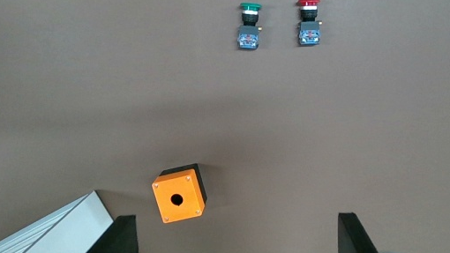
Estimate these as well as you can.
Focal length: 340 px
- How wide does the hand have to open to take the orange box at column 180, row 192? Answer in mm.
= 82
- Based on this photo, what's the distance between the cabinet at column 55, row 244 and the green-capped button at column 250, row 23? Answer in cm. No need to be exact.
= 47
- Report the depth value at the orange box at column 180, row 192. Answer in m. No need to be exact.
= 0.60
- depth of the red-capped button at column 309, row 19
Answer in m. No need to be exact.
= 0.60
